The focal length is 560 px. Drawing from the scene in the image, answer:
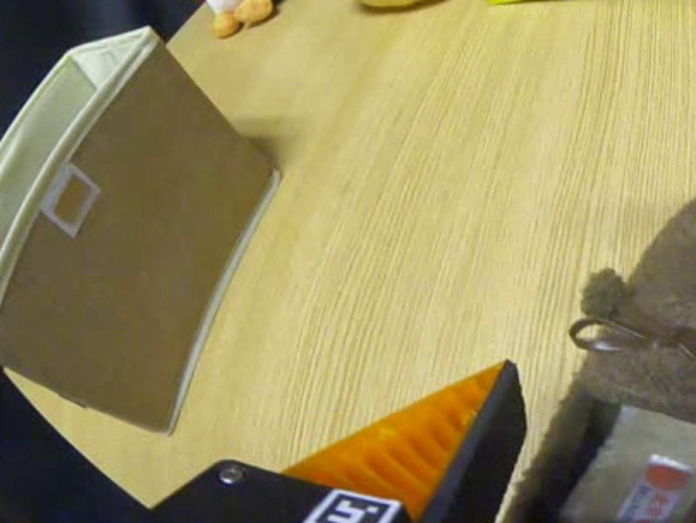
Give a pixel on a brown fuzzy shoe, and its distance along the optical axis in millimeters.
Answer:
[684, 331], 169 millimeters

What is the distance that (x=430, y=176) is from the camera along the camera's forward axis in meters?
0.38

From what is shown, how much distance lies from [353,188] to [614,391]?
0.28 m

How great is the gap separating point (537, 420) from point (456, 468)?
0.17m

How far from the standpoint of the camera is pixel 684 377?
15.9cm

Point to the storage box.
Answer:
(112,245)

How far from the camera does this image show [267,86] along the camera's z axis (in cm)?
56.8

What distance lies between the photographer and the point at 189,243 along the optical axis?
410mm

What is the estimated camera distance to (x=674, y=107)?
0.30 metres

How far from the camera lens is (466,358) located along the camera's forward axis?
0.30 meters

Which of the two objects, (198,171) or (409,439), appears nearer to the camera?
(409,439)

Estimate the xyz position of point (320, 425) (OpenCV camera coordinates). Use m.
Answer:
(-0.027, 0.112, 0.338)

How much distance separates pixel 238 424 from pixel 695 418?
11.87 inches

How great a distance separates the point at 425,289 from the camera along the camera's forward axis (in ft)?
1.12

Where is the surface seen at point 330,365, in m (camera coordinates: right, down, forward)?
(-0.016, 0.072, 0.353)

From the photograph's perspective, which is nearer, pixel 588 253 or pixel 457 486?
pixel 457 486

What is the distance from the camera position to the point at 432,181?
38.0cm

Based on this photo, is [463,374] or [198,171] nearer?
[463,374]

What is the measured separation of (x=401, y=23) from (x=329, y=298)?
31.3cm
